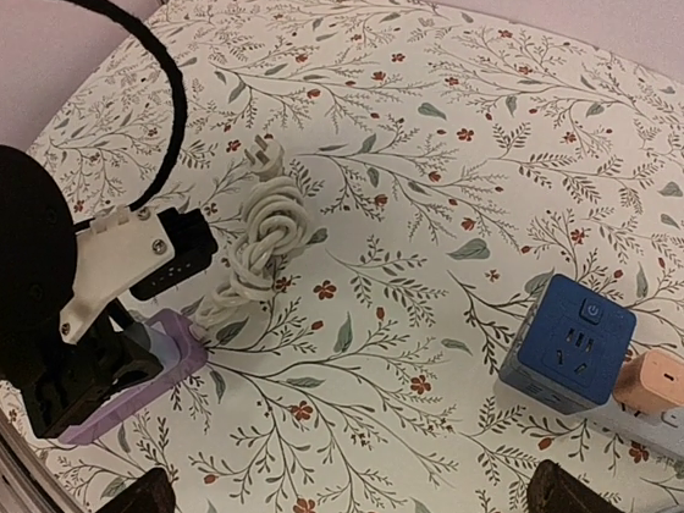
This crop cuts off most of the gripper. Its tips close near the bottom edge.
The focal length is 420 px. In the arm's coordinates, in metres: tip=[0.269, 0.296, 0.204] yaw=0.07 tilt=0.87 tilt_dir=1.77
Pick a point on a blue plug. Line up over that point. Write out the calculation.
Blue plug: pixel (566, 356)
Going straight down, the gripper lands at: (394, 471)
Error right in the image ≈ 0.100 m
Error up in the image ≈ 0.053 m
Image right, in the arm's axes = (cos(yaw), sin(yaw)) = (cos(0.07), sin(0.07)) = (0.998, 0.070)
Image up, in the arm's axes = (-sin(yaw), cos(yaw)) = (-0.070, 0.998)
Move = error right × image right + error up × image up = 0.100 × (0.998, 0.070) + 0.053 × (-0.070, 0.998) = (0.096, 0.060) m
Goal = tip + move = (0.269, 0.296) + (0.096, 0.060) = (0.365, 0.356) m
Length of the move = √(0.096² + 0.060²) = 0.113 m
Lined up before moving (within 0.02 m)? 0.113 ≥ 0.02, so no
